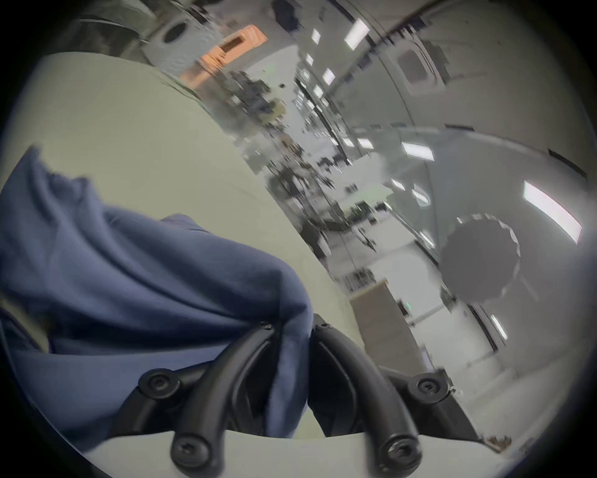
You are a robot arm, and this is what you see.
the surface at (347, 226) distance from viewpoint = 9.2 ft
the surface at (340, 354) range from camera = 0.2 ft
camera depth of the surface at (389, 292) = 4.1 ft
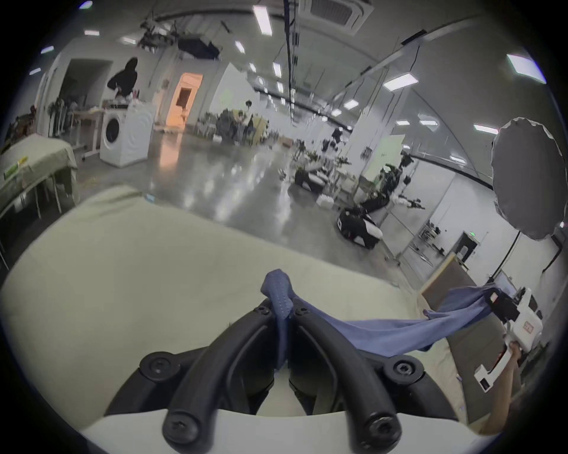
the surface at (195, 107) distance from viewpoint = 15.8 ft
the surface at (137, 244) range from camera = 1.3 ft
camera depth of the surface at (268, 180) = 10.6 ft
